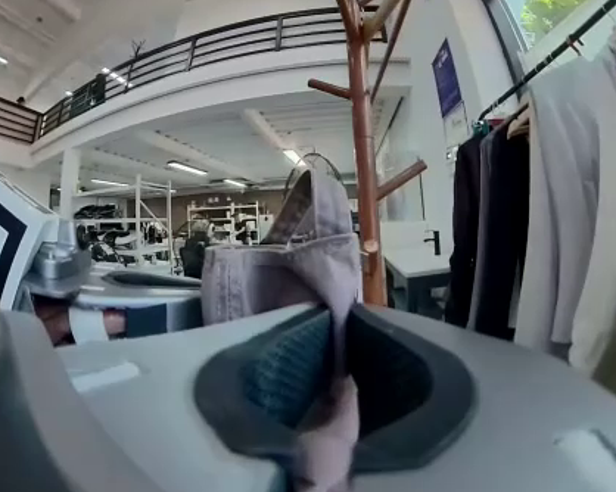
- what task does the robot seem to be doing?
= It seems to be handling a fabric bag by its strap near a wooden coat stand, maybe hanging it up or taking it off.
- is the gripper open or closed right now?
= Closed on a fabric strap
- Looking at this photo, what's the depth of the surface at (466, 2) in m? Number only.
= 0.6
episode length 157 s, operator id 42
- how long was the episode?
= 157 s
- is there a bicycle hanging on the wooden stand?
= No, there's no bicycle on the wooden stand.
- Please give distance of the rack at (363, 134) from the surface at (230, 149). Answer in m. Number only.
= 4.2
